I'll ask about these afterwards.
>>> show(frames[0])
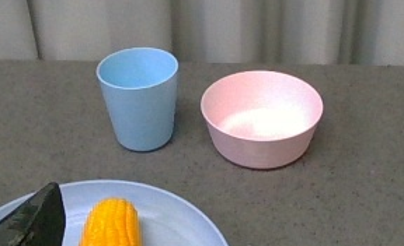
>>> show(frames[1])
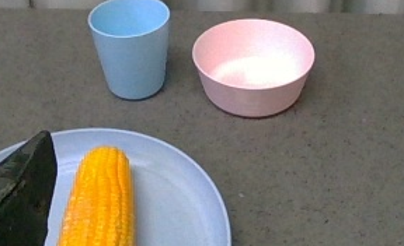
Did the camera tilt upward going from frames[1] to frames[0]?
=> Yes.
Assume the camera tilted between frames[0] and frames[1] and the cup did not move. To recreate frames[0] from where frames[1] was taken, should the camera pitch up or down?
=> Up.
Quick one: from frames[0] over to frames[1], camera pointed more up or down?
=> Down.
